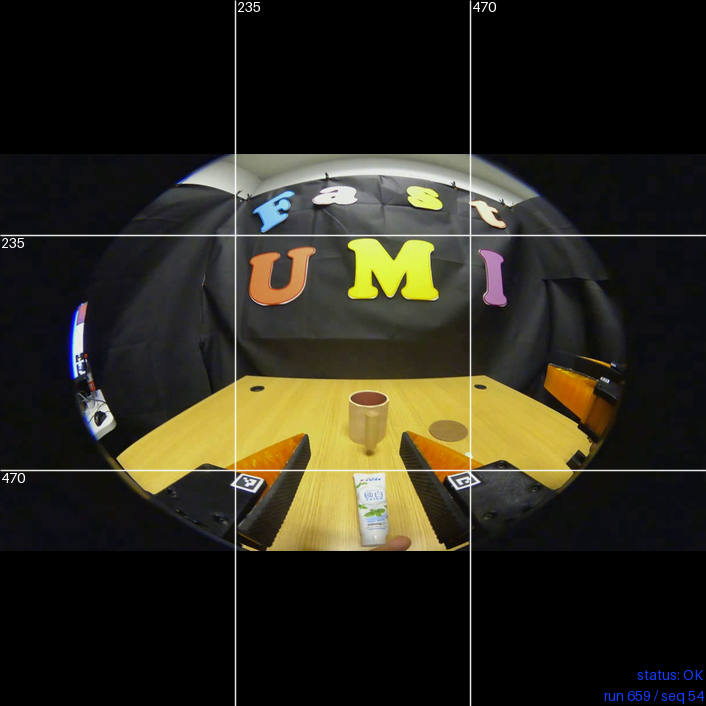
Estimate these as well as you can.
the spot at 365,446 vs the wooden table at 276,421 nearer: The spot at 365,446.
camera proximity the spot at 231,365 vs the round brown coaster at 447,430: The round brown coaster at 447,430.
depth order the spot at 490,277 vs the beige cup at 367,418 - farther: The spot at 490,277.
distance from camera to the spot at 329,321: 25.5 inches.
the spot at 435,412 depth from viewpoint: 16.5 inches.
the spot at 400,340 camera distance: 25.5 inches.
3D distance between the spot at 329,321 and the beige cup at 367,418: 18.0 inches.
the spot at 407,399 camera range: 19.8 inches.
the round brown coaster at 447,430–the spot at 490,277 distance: 27.1 inches.
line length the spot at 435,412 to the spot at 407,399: 3.9 inches.
